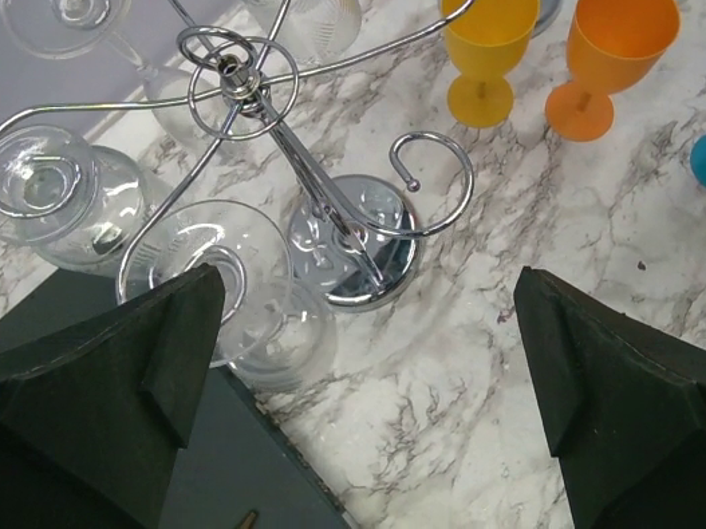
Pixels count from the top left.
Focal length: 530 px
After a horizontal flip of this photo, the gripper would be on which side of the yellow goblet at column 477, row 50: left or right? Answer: Right
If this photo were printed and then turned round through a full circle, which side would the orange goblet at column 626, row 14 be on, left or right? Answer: Right
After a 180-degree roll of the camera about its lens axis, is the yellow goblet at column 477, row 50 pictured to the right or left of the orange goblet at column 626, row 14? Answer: Right
